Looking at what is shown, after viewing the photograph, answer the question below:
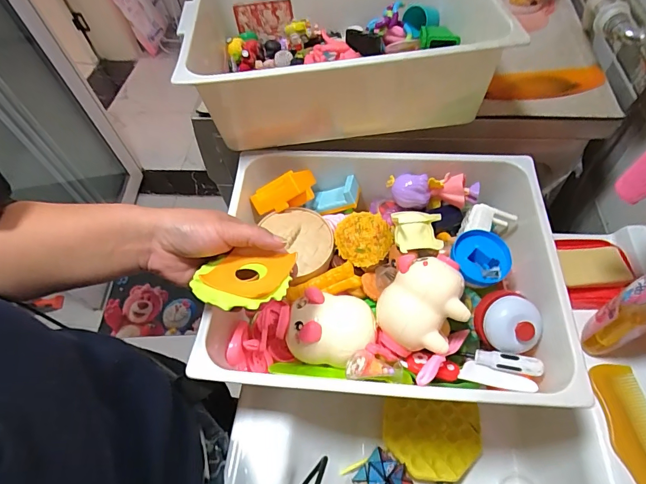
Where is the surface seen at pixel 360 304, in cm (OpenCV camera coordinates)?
(4.0, 6.7, 42.9)

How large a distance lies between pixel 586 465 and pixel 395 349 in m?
0.235

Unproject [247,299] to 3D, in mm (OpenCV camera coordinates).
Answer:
(-57, 44, 303)

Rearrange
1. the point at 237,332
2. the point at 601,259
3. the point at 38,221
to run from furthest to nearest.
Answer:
the point at 601,259, the point at 237,332, the point at 38,221

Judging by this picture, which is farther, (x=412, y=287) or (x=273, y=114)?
(x=273, y=114)

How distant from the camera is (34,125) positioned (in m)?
1.293

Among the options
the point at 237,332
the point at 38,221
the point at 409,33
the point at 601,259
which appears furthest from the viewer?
the point at 409,33

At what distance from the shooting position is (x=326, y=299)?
42.5 cm

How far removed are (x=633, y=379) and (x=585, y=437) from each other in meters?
0.084

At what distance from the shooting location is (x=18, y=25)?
4.513 feet

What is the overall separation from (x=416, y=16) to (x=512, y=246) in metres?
0.359

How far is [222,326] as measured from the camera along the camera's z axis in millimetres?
431

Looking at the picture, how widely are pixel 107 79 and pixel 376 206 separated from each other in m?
2.392

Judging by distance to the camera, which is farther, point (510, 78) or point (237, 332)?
point (510, 78)

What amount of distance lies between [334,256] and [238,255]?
0.148 metres

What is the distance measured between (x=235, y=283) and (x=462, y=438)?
1.277 ft

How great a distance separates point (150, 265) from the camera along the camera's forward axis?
13.27 inches

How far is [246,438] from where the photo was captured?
43.8 centimetres

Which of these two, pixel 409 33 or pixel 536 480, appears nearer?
pixel 536 480

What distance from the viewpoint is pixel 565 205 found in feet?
2.201

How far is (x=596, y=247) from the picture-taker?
1.634ft

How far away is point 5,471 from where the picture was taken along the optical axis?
0.544 feet

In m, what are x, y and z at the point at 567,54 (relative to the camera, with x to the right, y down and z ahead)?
(0.372, -0.285, 0.596)
